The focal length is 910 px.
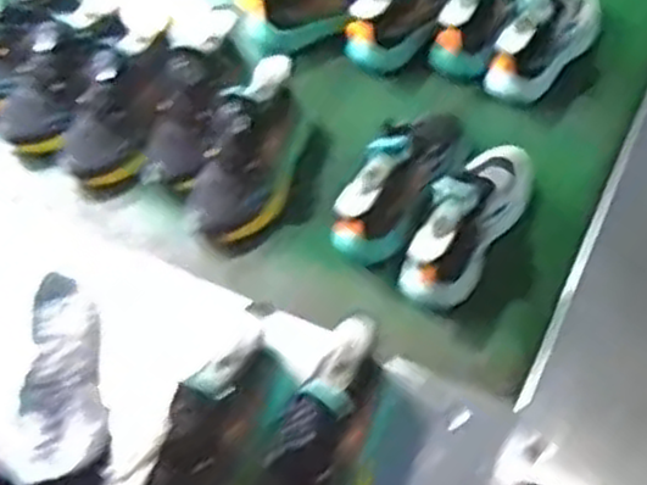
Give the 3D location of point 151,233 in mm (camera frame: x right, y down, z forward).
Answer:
(-184, -10, 1041)

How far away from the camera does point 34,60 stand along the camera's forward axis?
1088 mm

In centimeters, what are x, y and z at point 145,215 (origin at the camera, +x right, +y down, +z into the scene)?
(-19.6, -3.1, 106.7)

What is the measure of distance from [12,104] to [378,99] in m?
0.421

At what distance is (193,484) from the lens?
81.8cm

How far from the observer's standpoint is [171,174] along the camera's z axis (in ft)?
3.465

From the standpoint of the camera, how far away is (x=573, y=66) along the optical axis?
110.3cm

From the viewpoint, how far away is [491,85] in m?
1.072

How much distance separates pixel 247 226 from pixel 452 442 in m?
0.338

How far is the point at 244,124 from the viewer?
3.265 ft

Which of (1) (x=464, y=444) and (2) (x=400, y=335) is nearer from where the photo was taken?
(1) (x=464, y=444)

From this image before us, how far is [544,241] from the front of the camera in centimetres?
95.5

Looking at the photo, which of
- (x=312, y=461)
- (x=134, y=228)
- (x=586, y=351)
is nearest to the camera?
(x=312, y=461)

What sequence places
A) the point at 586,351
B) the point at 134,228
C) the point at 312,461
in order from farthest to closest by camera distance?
the point at 134,228 > the point at 586,351 > the point at 312,461

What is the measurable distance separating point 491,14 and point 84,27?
1.550ft

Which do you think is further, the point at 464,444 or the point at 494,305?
the point at 494,305

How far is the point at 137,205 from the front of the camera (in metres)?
1.078

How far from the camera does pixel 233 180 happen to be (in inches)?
40.01

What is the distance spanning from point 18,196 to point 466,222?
1.643 feet

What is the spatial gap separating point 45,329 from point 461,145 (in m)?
0.487

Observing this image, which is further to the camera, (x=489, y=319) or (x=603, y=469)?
(x=489, y=319)

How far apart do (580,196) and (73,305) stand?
0.540m

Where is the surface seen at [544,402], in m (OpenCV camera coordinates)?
(0.212, 0.155, 0.857)
